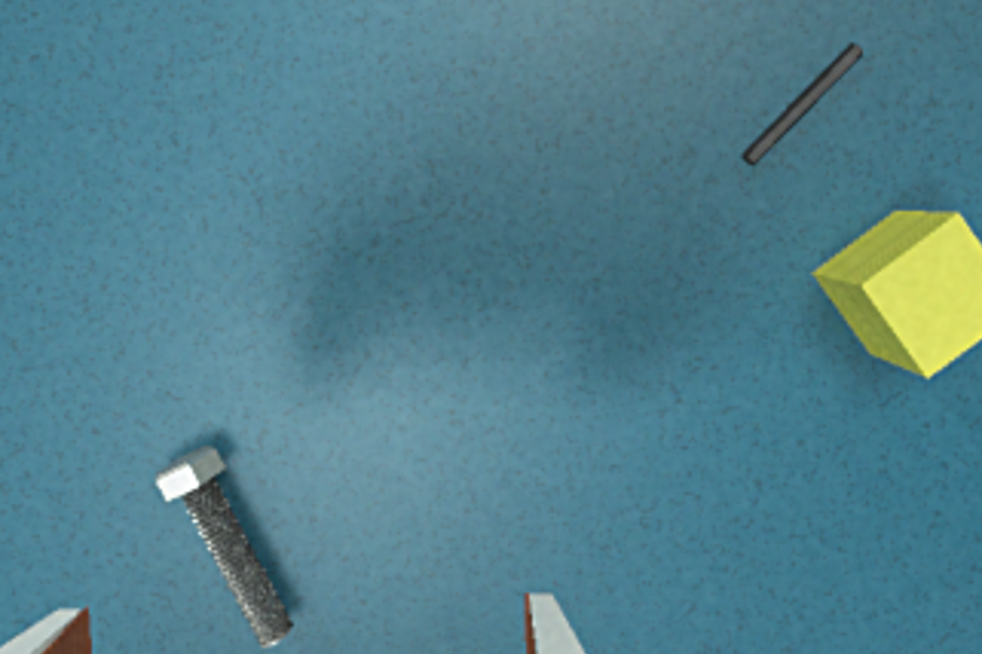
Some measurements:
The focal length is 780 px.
[request] If I'm the end effector, what's the offset to the cube at pixel 919,288 from my fingertips? Round it.
[reply] 5 inches right, 2 inches up, 2 inches forward.
[request] whats the distance gripper tips -> the driver bit
Round it.
[reply] 7 inches.
[request] If the end effector should aim straight at the surface at 53,319, what in-plane move is needed? Round it.
[reply] 3 inches left, 2 inches up.
